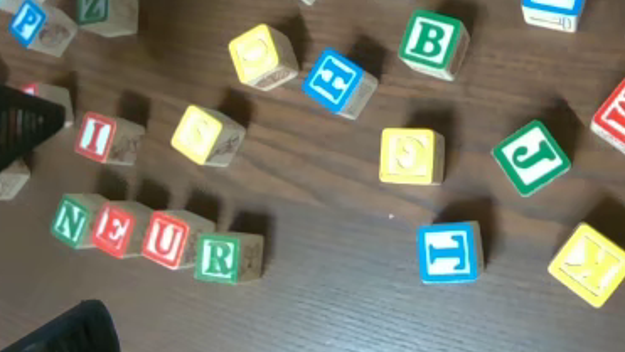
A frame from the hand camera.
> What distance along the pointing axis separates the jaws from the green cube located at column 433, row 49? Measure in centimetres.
22.7
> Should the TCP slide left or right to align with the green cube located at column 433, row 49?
right
